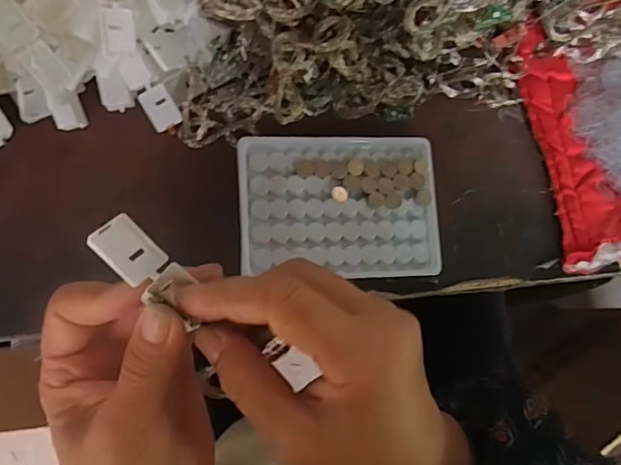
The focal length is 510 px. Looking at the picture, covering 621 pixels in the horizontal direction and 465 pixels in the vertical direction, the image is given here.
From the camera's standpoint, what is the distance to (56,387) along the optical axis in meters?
0.219

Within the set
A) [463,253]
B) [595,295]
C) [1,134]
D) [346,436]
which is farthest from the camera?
[595,295]

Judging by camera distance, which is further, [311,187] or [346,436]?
[311,187]

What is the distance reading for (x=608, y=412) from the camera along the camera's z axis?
610 mm

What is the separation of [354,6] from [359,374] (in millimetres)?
222

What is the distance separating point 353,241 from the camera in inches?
13.11

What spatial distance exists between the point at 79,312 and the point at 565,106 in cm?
35.4

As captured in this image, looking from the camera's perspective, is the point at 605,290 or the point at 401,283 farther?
the point at 605,290

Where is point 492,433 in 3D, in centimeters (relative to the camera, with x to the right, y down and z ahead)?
(8.2, 9.1, 22.9)

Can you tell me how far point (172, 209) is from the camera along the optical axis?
336 millimetres

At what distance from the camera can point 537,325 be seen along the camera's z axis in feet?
2.656

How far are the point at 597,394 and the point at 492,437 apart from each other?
531mm

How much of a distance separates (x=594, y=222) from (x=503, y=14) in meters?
0.161

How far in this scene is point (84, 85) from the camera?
333 millimetres

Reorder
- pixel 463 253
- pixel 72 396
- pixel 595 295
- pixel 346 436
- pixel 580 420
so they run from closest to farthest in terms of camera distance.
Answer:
pixel 346 436 < pixel 72 396 < pixel 463 253 < pixel 580 420 < pixel 595 295

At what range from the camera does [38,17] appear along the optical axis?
29.4cm

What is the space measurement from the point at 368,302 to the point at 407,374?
0.103 feet

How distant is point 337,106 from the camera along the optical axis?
1.102 feet

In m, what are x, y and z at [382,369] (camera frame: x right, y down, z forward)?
(0.026, 0.050, 0.184)

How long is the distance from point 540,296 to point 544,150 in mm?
495

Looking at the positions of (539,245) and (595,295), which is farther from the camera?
(595,295)

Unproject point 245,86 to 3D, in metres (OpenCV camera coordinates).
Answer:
(-0.042, -0.096, 0.331)

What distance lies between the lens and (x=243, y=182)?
327mm
